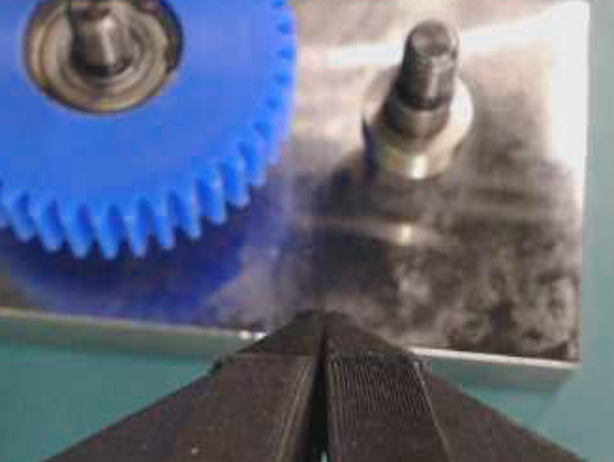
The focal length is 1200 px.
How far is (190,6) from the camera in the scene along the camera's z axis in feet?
0.85

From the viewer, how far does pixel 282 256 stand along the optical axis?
28.5 cm

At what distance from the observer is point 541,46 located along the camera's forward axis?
1.005 ft

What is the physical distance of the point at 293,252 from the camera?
285mm

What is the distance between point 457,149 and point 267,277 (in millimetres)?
57

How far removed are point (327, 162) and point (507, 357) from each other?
2.55 inches

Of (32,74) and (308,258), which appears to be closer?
(32,74)

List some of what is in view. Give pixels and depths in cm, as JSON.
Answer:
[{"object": "shaft", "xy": [421, 89], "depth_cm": 25.4}]

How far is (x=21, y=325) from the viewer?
0.937 ft

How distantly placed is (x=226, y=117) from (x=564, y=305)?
9.3cm

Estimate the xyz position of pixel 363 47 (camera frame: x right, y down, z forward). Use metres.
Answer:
(0.014, -0.046, 0.305)

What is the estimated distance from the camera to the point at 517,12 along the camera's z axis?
0.31 meters

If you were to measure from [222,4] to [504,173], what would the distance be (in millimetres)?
82

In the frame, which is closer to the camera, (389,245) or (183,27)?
(183,27)

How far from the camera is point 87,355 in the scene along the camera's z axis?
0.970ft

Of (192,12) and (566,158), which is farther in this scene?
(566,158)

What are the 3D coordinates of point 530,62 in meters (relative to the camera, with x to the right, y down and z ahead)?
(0.057, -0.043, 0.304)

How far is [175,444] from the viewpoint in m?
0.10
